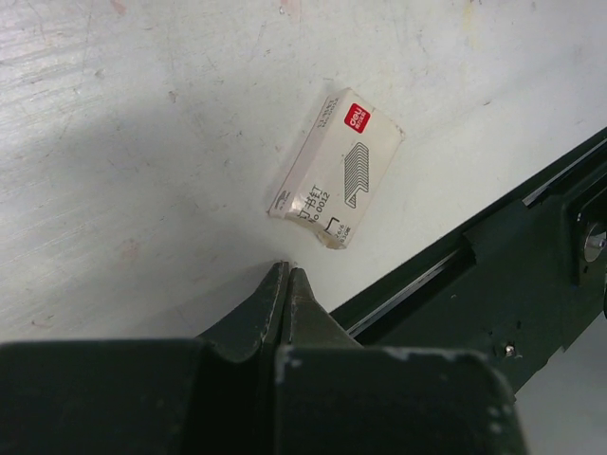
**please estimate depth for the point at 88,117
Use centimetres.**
10.8 cm

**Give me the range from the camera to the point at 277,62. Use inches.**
5.2 in

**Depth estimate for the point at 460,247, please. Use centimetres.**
21.7 cm

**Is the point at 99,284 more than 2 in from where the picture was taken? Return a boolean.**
true

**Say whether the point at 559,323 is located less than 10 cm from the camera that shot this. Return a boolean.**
false

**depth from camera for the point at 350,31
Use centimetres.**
14.4 cm

